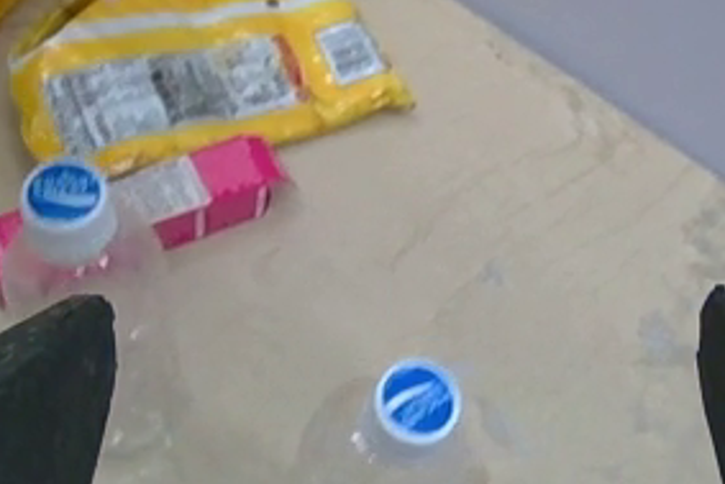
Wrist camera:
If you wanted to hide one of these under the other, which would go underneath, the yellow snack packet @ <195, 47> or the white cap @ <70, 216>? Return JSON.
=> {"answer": "the white cap"}
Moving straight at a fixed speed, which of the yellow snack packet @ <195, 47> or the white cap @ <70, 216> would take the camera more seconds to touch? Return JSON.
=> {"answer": "the yellow snack packet"}
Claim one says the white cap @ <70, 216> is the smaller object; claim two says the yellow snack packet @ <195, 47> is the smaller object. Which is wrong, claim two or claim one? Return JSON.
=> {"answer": "claim two"}
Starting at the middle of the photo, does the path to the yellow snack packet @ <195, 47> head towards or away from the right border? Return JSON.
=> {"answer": "away from"}
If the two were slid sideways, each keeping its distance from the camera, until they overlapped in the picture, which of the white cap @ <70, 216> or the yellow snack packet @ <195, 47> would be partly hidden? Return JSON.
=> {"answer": "the yellow snack packet"}
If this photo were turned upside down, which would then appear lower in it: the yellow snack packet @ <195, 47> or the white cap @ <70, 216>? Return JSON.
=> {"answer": "the yellow snack packet"}
